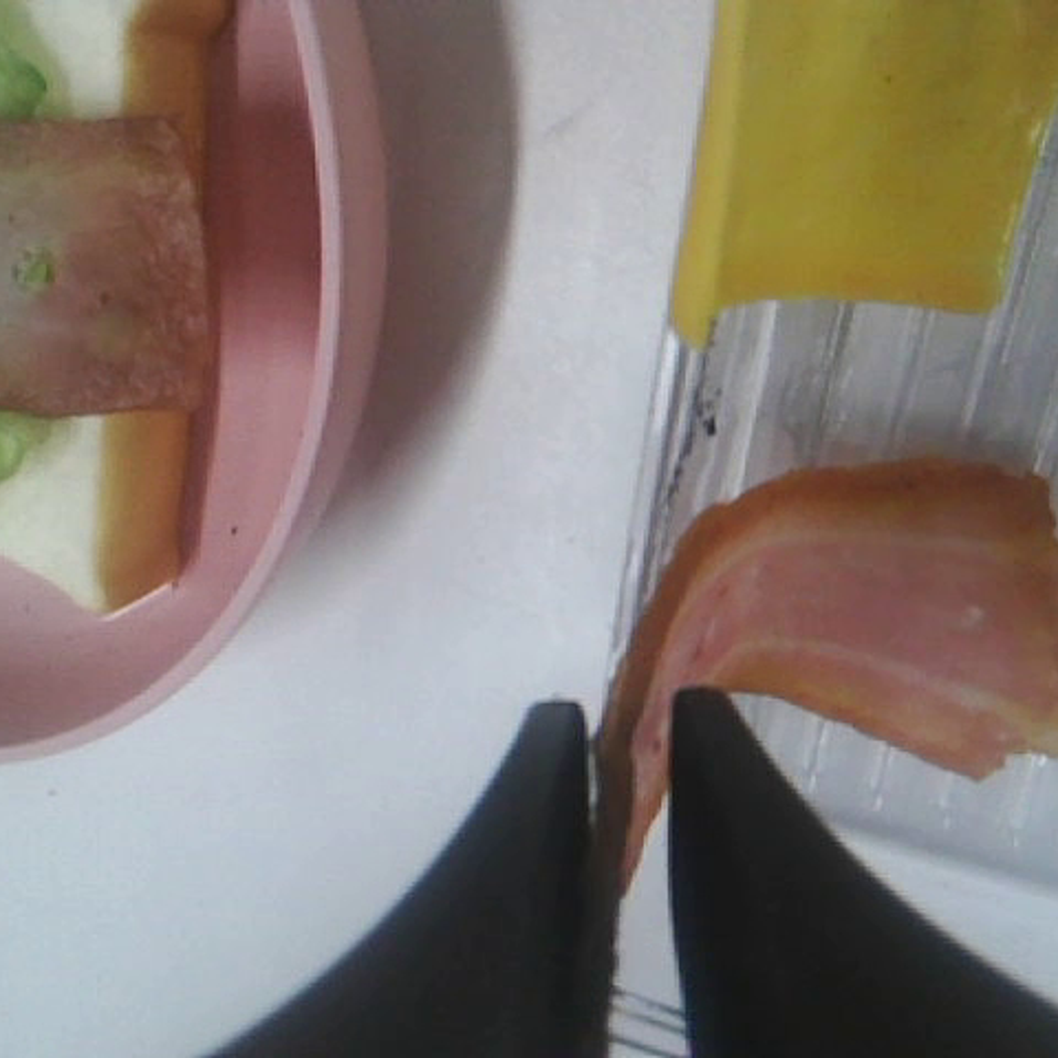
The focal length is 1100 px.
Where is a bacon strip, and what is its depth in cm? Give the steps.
Pixel: (51, 232)
Endpoints: (57, 122), (57, 413)
Size in the image = 413 - 122 = 291 px
Actual size ≈ 4.1 cm
Distance from the camera = focal length * actual size / size in the image = 1100 * 4.1 / 291 = 15.5 cm
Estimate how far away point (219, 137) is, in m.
0.171
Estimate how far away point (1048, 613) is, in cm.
16.1
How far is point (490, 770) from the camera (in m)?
0.206
